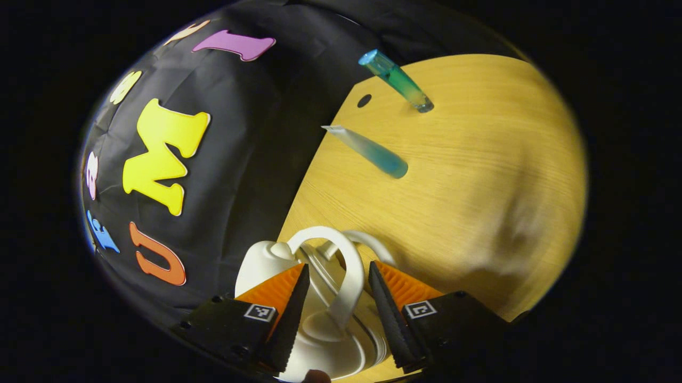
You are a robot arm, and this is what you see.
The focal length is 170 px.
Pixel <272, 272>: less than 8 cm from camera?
no
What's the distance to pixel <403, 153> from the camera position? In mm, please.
Pixel <403, 153> sits about 251 mm away.
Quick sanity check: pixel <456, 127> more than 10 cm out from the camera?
yes
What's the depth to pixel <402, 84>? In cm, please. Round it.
I'd say 19 cm.
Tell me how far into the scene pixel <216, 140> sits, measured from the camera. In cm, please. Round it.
Looks like 38 cm.
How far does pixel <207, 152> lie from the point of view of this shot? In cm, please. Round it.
Roughly 38 cm.
